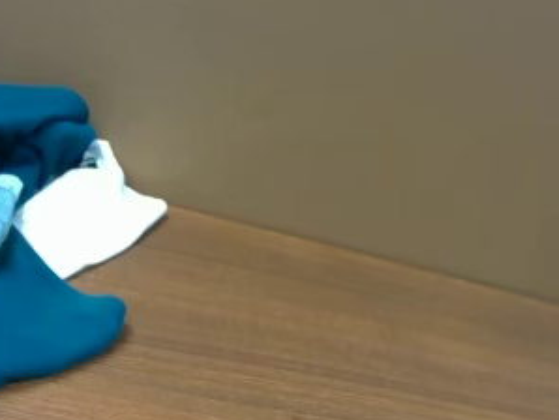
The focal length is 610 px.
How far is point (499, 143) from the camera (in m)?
0.591
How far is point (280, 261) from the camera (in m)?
0.580
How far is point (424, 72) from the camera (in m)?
0.552
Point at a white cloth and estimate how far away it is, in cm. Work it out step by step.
Location: (83, 220)
Endpoints: (56, 178), (121, 250)
Size in the image = √((121 - 56)² + (250 - 178)²) = 97 px
Actual size ≈ 8.2 cm
Distance = focal length · actual size / size in the image = 610 · 8.2 / 97 = 51.6 cm
